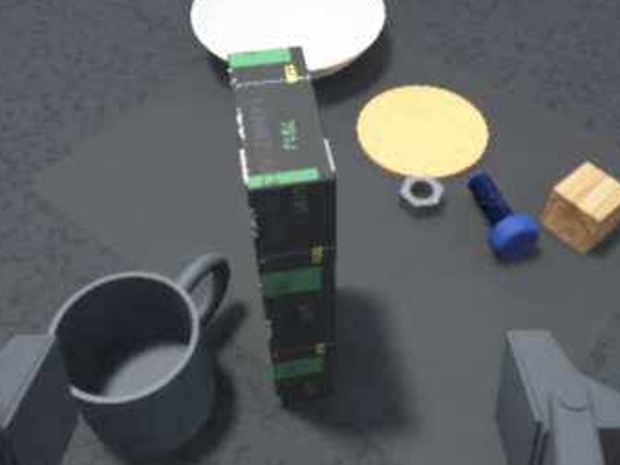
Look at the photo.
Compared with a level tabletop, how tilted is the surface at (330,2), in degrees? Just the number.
44
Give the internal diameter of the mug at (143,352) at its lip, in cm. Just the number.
6.5
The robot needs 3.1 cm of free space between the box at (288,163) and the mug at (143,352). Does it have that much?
Nope.
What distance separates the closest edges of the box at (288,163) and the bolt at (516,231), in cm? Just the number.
11.2
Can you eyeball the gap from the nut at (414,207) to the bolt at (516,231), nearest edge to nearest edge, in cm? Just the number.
1.6
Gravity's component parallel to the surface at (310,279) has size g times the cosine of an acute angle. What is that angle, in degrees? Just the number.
0
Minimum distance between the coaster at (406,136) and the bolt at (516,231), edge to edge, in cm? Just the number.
2.1
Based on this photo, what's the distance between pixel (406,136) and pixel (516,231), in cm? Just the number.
12.4
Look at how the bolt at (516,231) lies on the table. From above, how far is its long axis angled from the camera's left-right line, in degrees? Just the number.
72
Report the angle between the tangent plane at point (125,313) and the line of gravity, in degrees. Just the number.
0
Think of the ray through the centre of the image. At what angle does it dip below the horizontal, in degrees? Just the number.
52
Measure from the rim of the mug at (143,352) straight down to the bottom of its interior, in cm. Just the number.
6.3
